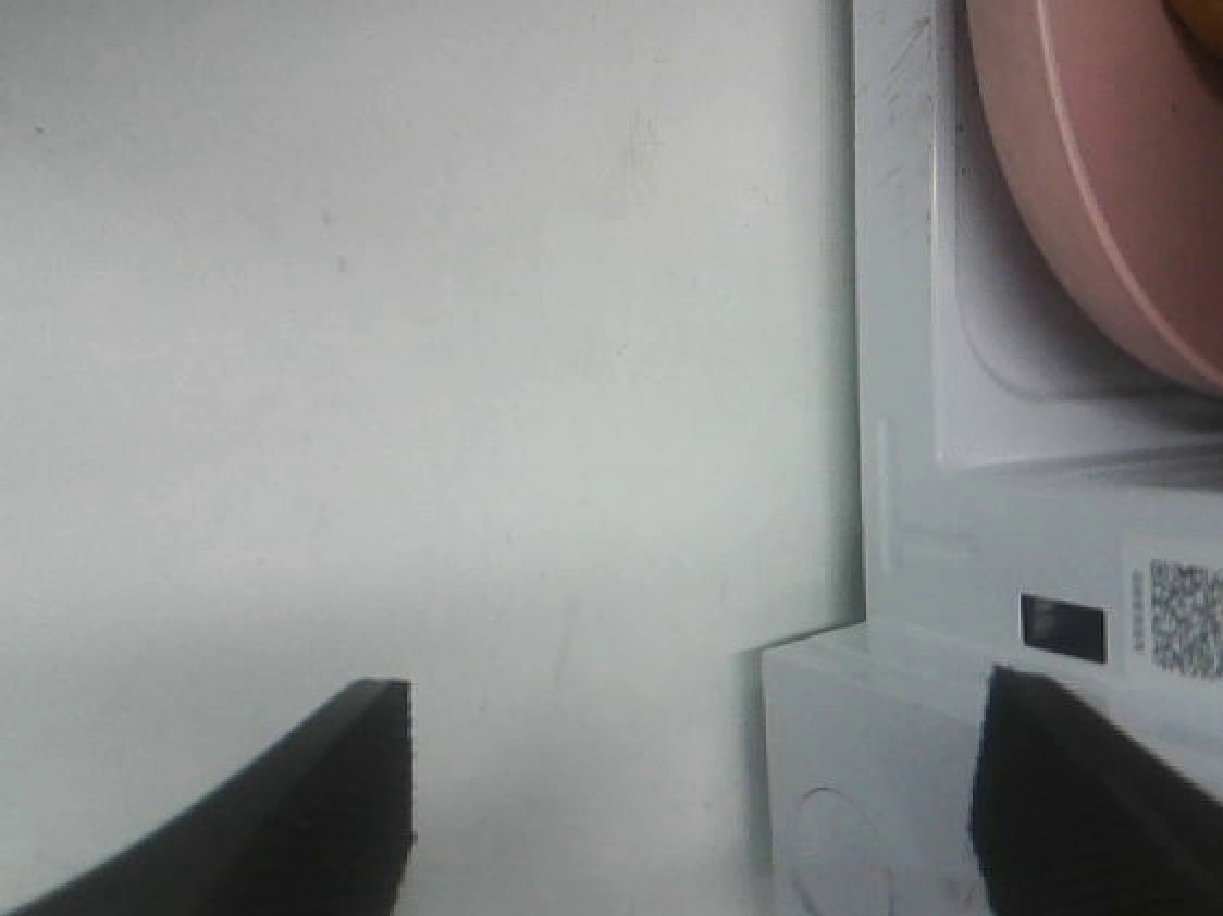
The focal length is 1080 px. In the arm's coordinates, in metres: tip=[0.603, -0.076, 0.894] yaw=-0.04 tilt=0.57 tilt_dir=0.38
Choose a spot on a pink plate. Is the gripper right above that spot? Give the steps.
Pink plate: at (1206, 209)
Going straight down, the gripper lands at: (358, 535)
Gap right in the picture ≈ 0.216 m
Gap up in the picture ≈ 0.078 m
Picture right, in the arm's axes = (cos(yaw), sin(yaw)) = (cos(-0.04), sin(-0.04)) = (0.999, -0.040)
Picture up, in the arm's axes = (-sin(yaw), cos(yaw)) = (0.040, 0.999)
Move = gap right × picture right + gap up × picture up = 0.216 × (0.999, -0.040) + 0.078 × (0.040, 0.999) = (0.219, 0.069) m
Goal = tip + move = (0.603, -0.076) + (0.219, 0.069) = (0.822, -0.007) m
Distance to move = √(0.219² + 0.069²) = 0.230 m
Lined up (within 0.02 m)? 0.230 ≥ 0.02, so no
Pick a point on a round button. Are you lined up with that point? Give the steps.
Round button: at (843, 880)
Going straight down, the gripper lands at: (358, 535)
Gap right in the picture ≈ 0.093 m
Gap up in the picture ≈ -0.080 m
Picture right, in the arm's axes = (cos(yaw), sin(yaw)) = (cos(-0.04), sin(-0.04)) = (0.999, -0.040)
Picture up, in the arm's axes = (-sin(yaw), cos(yaw)) = (0.040, 0.999)
Move = gap right × picture right + gap up × picture up = 0.093 × (0.999, -0.040) + (-0.080) × (0.040, 0.999) = (0.090, -0.084) m
Goal = tip + move = (0.603, -0.076) + (0.090, -0.084) = (0.693, -0.160) m
Distance to move = √(0.090² + (-0.084)²) = 0.123 m
Lined up (within 0.02 m)? 0.123 ≥ 0.02, so no
